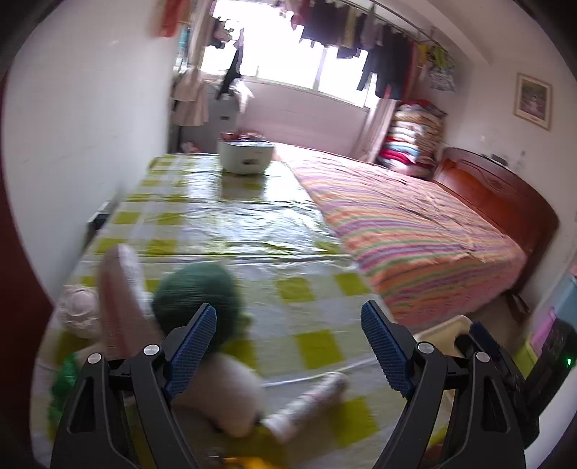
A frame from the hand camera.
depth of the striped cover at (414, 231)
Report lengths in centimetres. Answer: 67 cm
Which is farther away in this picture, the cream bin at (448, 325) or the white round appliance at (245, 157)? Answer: the white round appliance
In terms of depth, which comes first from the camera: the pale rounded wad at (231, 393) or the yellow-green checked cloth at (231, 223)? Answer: the pale rounded wad
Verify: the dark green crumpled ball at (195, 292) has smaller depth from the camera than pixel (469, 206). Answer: yes
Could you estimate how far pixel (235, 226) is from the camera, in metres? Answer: 0.48 m
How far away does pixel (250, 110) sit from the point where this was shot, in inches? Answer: 90 in
